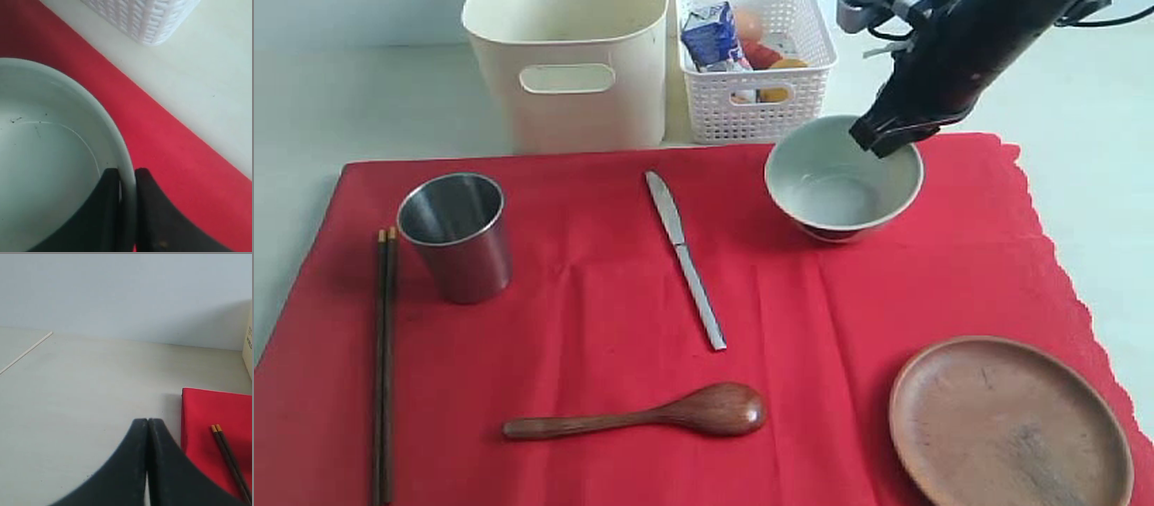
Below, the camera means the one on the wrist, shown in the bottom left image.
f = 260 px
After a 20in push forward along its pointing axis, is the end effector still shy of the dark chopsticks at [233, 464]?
no
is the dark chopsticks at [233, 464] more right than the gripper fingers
yes
